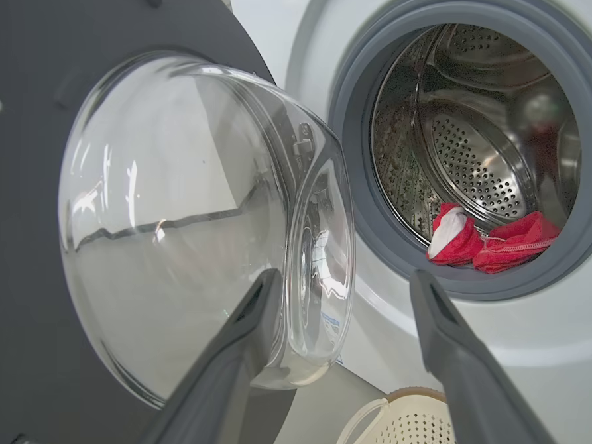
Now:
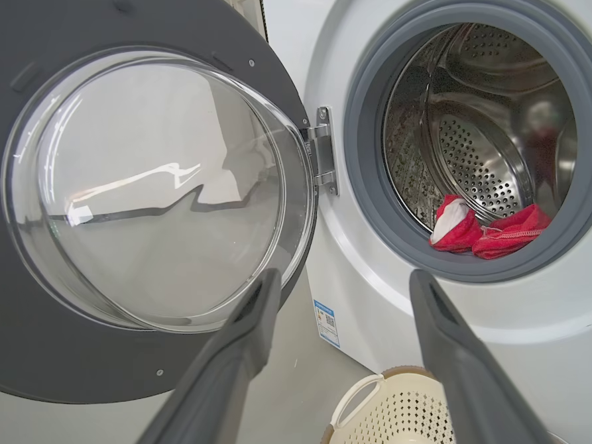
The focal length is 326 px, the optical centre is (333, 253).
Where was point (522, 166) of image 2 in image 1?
[521, 164]
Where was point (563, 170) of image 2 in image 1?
[565, 167]
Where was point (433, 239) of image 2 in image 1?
[430, 253]
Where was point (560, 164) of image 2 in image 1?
[562, 161]
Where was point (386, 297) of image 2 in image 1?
[391, 319]
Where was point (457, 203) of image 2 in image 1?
[454, 213]
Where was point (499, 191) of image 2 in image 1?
[499, 191]
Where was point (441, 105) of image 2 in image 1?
[433, 104]
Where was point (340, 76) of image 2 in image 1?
[320, 87]
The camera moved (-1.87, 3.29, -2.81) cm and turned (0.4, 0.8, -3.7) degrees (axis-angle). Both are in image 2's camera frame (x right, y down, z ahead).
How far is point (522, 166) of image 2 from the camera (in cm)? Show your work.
In image 1: (521, 164)
Lens distortion: small
Corrected for the turn = (521, 164) rotated by (-0.4, -0.8, 3.7) degrees = (520, 179)
Parallax in y = 179 − 166 = 13 px
Pixels from centre = 179 − 253 = -74 px
Depth = (focal length × move down − pixels from centre × move ahead) ÷ parallax = (326 × 3.29 − (-74) × (-2.81)) ÷ 13 = (1072.54 − 207.94) ÷ 13 = 864.6 ÷ 13 = 66.5 cm
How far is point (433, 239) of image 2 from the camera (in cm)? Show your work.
In image 1: (430, 253)
Lens distortion: small
Corrected for the turn = (430, 253) rotated by (-0.4, -0.8, 3.7) degrees = (425, 261)
Parallax in y = 261 − 239 = 22 px
Pixels from centre = 261 − 253 = 8 px
Depth = (focal length × move down − pixels from centre × move ahead) ÷ parallax = (326 × 3.29 − 8 × (-2.81)) ÷ 22 = (1072.54 − (-22.48)) ÷ 22 = 1095.02 ÷ 22 = 49.8 cm
